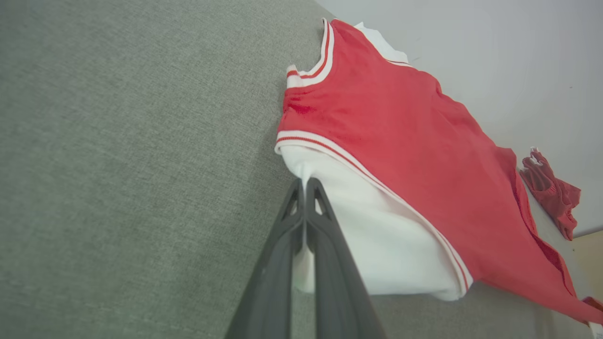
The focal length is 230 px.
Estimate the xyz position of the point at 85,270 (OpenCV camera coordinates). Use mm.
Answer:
(-98, 41, 97)

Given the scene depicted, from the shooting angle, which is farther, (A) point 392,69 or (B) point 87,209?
(A) point 392,69

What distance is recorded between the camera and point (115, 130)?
0.387ft

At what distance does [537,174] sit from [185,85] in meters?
0.67

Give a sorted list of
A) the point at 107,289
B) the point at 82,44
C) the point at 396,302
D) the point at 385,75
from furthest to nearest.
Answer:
the point at 385,75 → the point at 396,302 → the point at 82,44 → the point at 107,289

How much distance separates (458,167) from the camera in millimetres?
277

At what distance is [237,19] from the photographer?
0.20m

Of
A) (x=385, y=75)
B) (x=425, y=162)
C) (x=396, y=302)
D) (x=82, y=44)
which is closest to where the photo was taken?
(x=82, y=44)

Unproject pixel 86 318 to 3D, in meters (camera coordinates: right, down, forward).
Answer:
(-0.095, 0.061, 0.093)

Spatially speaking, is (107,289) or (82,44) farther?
(82,44)

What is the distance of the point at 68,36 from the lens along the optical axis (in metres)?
0.12

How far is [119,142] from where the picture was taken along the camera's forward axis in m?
0.12

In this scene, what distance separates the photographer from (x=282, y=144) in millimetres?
147

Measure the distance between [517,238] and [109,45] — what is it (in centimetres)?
44.6

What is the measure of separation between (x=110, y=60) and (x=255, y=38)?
4.52 inches

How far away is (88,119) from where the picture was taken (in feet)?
0.37

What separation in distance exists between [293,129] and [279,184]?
0.04m

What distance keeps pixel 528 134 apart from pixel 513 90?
0.19 metres

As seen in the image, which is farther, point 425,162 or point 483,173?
point 483,173

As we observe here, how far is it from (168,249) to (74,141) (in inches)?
2.79

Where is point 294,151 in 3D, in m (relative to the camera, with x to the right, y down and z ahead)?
(-0.006, -0.018, 0.146)

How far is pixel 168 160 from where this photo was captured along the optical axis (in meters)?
0.13

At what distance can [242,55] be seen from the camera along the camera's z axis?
0.18 meters
